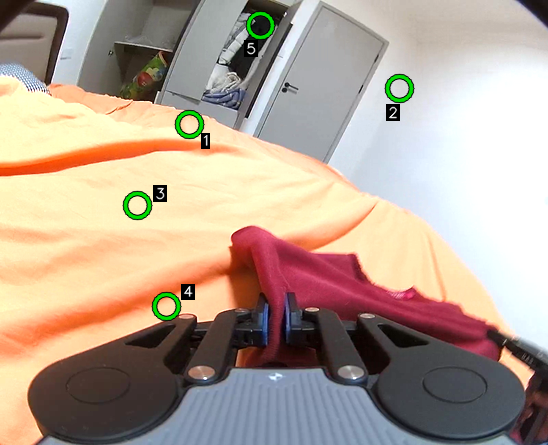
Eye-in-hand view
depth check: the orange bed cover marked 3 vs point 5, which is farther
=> point 5
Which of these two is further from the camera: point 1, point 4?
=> point 1
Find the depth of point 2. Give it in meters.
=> 2.20
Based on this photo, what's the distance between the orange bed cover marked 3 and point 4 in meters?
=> 0.10
